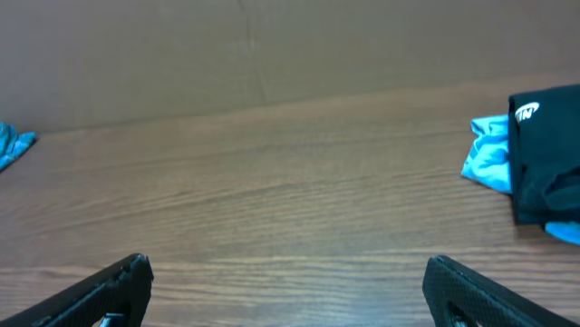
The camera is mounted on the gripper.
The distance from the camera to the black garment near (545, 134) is 307 millimetres.
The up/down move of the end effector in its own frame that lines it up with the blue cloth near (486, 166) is 80 millimetres down.
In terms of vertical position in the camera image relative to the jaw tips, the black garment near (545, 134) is further up.
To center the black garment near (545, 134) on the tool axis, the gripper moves 271 millimetres to the right and 30 millimetres down.
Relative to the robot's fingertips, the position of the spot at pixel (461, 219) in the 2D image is higher.
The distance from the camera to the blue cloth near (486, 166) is 351 millimetres.
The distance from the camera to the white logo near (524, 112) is 335 millimetres.
